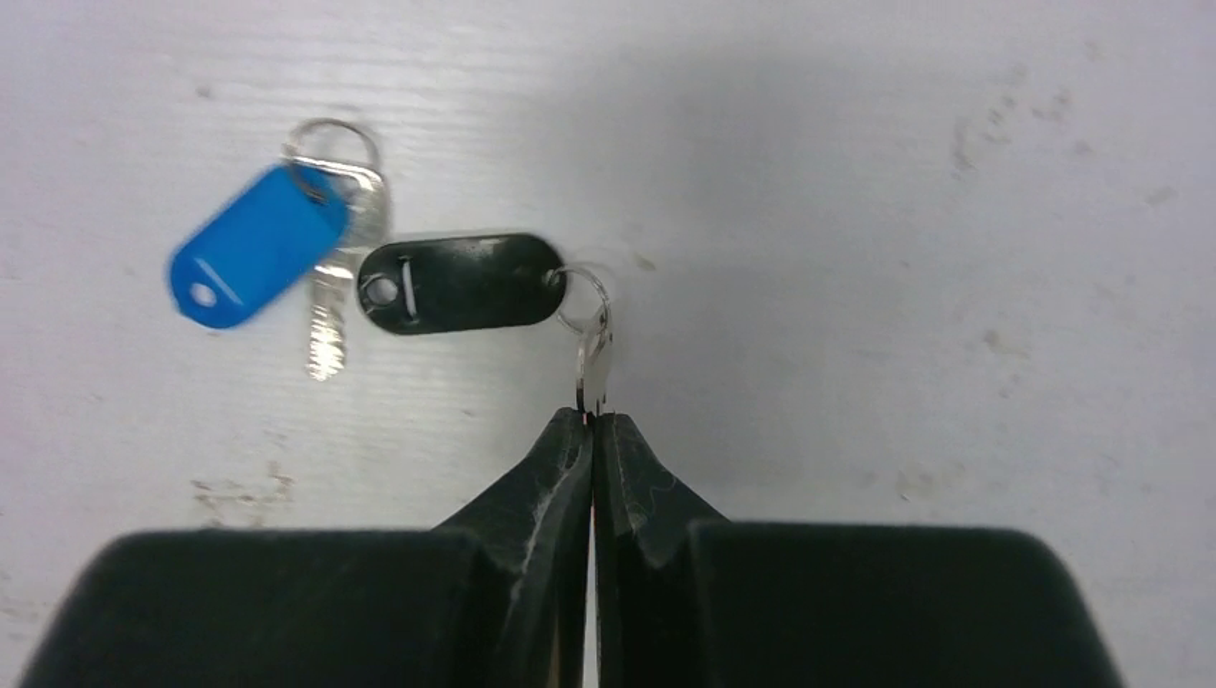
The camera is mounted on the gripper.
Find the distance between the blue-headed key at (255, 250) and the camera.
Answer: 0.141 meters.
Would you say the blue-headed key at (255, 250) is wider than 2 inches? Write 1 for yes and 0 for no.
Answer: 0
